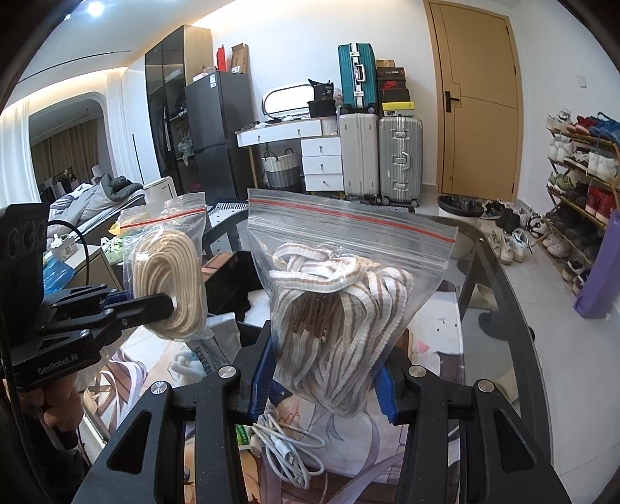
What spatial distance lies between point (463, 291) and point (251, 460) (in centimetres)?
39.9

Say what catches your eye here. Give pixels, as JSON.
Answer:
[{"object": "white cable", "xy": [286, 445]}]

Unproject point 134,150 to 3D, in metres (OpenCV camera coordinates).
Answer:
(-2.601, -1.641, 2.226)

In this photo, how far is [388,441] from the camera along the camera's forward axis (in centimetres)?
15.9

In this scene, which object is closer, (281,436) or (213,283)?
(281,436)

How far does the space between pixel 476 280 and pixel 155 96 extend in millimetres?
3445

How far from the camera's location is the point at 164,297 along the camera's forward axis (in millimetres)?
136

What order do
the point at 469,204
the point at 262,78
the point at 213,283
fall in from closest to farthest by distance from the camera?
the point at 213,283, the point at 469,204, the point at 262,78

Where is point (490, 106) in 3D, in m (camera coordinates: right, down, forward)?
(1.604, -1.538, 1.417)

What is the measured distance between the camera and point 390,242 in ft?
0.26

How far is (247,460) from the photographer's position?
14.8 cm

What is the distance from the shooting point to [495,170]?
1.77 m

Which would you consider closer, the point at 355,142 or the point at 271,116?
the point at 355,142

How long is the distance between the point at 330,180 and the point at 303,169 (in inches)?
14.76

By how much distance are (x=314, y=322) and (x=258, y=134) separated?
2220 millimetres

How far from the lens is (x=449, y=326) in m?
0.26

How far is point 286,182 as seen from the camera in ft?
6.88

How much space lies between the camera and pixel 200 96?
1.68 m
